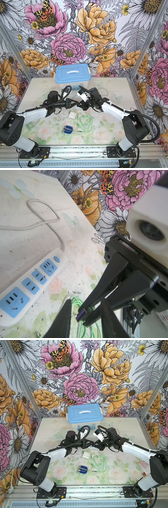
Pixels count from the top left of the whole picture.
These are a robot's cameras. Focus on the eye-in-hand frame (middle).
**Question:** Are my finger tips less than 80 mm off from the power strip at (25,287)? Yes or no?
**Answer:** No.

